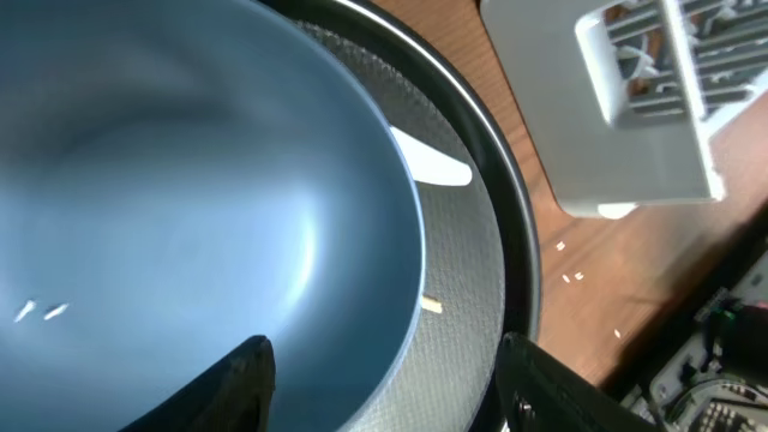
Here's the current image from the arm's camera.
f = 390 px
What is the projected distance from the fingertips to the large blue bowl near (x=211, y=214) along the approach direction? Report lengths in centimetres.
10.3cm
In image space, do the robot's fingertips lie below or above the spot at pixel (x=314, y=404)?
above
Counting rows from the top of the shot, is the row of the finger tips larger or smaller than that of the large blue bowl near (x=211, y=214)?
larger
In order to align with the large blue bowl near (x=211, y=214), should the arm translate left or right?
left
